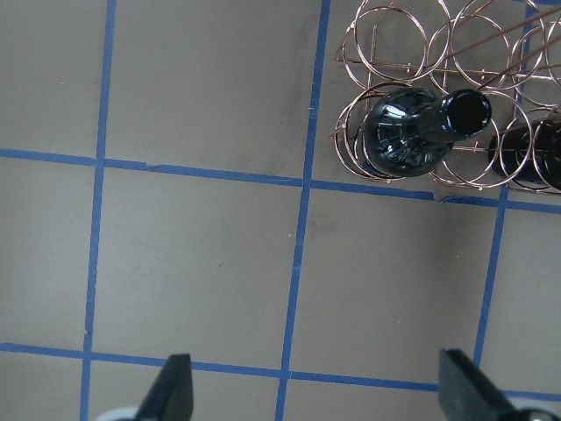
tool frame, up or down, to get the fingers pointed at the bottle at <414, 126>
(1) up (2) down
(1)
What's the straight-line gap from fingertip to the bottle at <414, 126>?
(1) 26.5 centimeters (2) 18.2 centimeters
(2)
